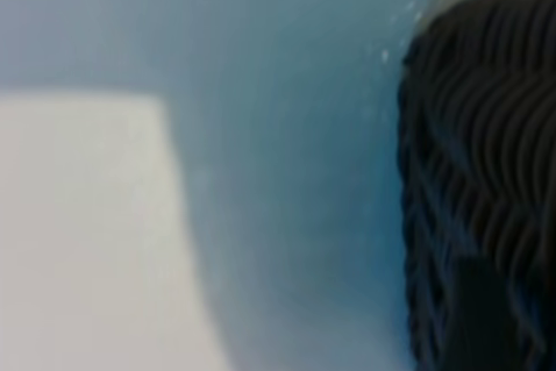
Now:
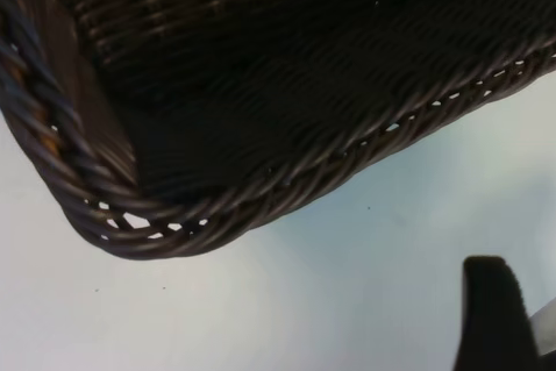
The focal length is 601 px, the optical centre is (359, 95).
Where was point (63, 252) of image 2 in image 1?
out of view
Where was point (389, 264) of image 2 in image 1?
out of view
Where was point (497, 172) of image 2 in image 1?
out of view
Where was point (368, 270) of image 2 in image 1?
out of view
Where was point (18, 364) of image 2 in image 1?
out of view
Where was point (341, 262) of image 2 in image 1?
out of view
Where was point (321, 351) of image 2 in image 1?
out of view
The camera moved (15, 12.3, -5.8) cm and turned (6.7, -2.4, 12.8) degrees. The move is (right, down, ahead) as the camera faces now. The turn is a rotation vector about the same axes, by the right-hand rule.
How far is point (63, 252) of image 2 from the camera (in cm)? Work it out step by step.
In image 1: out of view, so can't triangulate
Depth by eye: about 19.4 cm
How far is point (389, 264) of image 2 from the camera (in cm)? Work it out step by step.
In image 1: out of view, so can't triangulate
Depth by eye: about 26.6 cm
